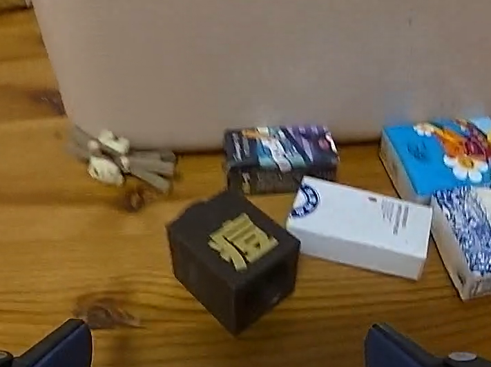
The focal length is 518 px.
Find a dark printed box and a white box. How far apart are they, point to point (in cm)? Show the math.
Dark printed box: pixel (281, 157), depth: about 22.9 cm
White box: pixel (359, 229), depth: about 20.9 cm
Difference across the image: about 4.4 cm
Depth difference = 22.9 - 20.9 = 2.0 cm
Total distance = sqrt(difference across the image^2 + depth difference^2) = sqrt(4.4^2 + 2.0^2) = 4.8 cm
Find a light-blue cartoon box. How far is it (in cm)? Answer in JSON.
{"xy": [450, 160], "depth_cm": 22.8}
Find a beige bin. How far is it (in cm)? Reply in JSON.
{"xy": [298, 18], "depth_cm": 19.8}
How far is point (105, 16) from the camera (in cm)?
19.4
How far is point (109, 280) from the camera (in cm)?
21.2
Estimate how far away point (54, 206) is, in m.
0.24
